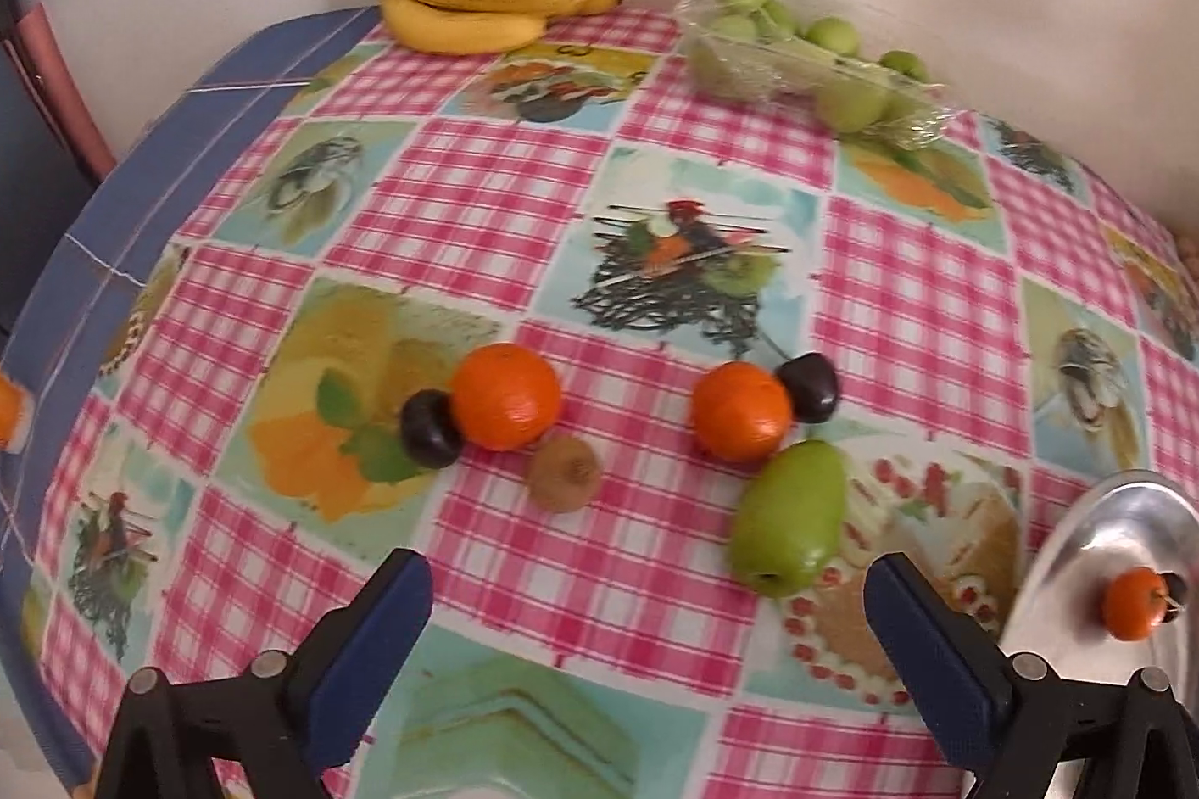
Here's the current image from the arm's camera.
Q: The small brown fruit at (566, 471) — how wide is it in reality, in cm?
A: The estimated width of the small brown fruit at (566, 471) is 2.4 cm.
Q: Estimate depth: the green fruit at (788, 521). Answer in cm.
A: The green fruit at (788, 521) lies at roughly 15.2 cm from the camera.
